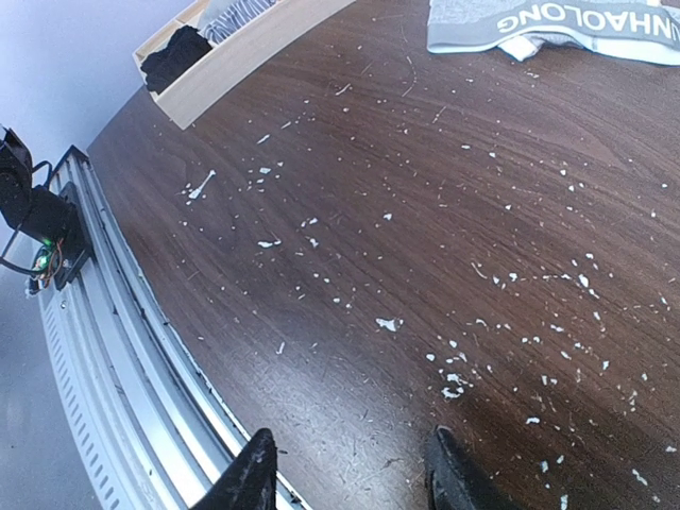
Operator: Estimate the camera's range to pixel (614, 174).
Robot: 6.9 in
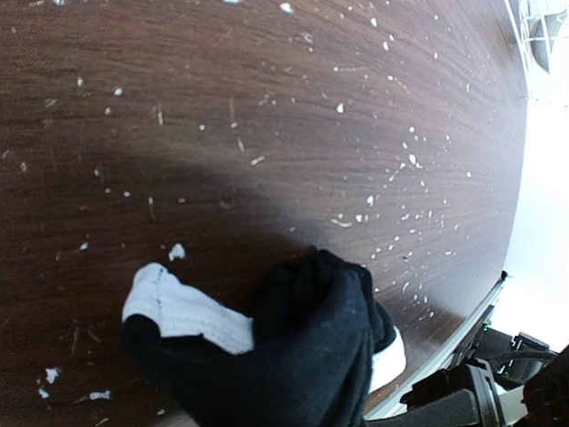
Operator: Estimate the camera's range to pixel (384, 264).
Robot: 5.7 in
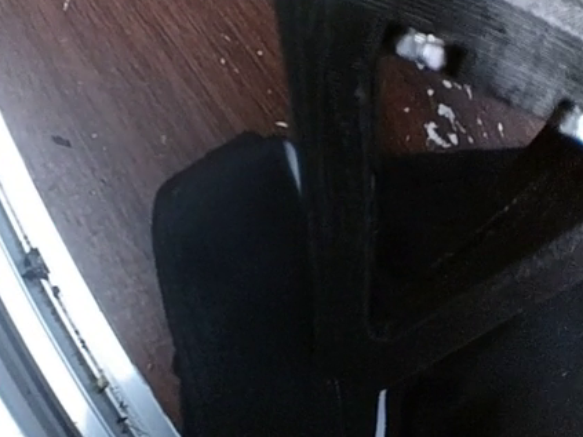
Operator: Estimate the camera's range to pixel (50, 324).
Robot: 4.0 in
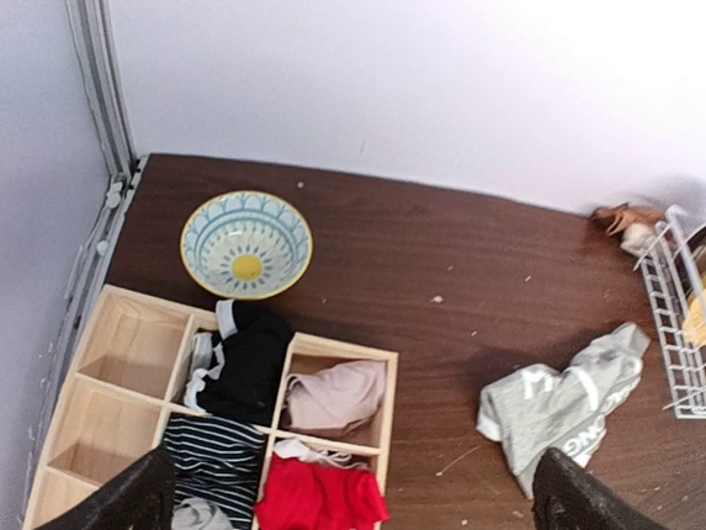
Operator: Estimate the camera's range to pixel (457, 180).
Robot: 21.6 in
